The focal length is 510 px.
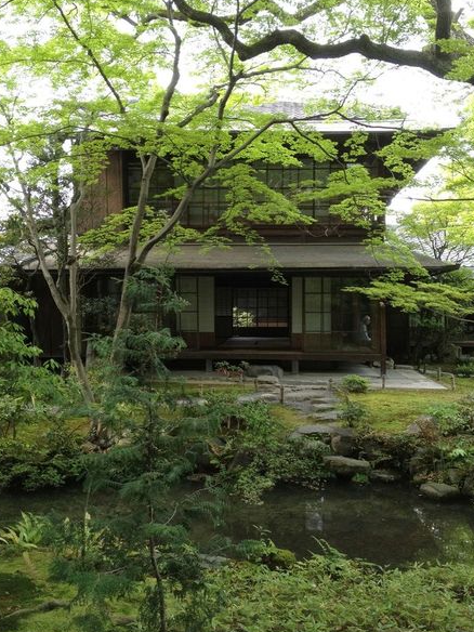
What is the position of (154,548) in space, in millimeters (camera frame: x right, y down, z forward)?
(-433, 1213, 2668)

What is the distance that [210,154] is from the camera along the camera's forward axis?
7676mm

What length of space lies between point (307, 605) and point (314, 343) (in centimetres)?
1093

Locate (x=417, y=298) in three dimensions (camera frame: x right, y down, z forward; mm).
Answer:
(4065, -404, 11416)

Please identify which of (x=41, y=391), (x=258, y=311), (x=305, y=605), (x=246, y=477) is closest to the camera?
(x=305, y=605)

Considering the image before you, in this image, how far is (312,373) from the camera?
14474 mm

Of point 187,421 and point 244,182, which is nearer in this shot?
point 187,421

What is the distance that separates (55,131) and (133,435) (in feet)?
16.8

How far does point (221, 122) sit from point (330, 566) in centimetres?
552

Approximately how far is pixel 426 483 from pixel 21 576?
245 inches

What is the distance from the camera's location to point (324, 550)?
19.8ft

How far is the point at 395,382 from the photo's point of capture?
13235 millimetres

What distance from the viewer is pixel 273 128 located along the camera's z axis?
8.28 metres

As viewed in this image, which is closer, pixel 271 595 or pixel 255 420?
pixel 271 595

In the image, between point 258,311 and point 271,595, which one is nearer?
point 271,595

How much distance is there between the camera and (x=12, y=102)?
821cm

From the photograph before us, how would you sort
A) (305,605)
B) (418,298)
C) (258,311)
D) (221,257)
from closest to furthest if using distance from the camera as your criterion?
(305,605), (418,298), (221,257), (258,311)

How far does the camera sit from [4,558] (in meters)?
5.01

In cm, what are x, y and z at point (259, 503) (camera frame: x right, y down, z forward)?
(33, 281, 762)

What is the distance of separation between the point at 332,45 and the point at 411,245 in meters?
11.1

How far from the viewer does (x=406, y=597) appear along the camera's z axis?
408 cm

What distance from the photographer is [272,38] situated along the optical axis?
598cm

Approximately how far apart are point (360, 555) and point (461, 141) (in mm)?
5058
